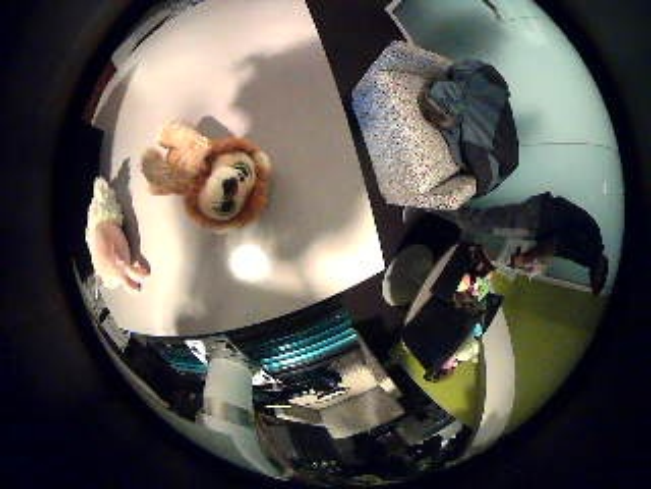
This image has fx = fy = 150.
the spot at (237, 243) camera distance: 15.7 cm
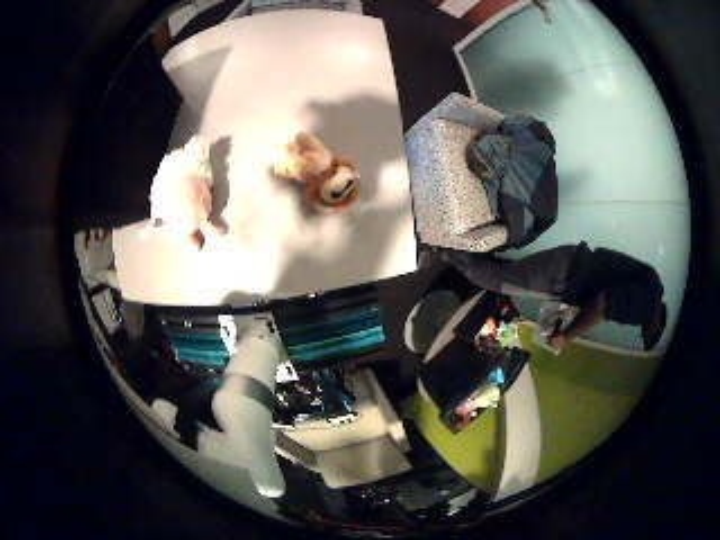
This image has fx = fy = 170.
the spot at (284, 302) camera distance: 29.6 cm
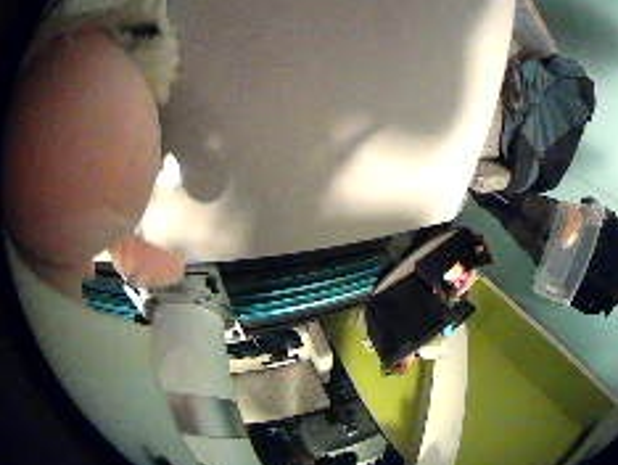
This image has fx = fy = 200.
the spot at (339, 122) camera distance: 12.1 cm
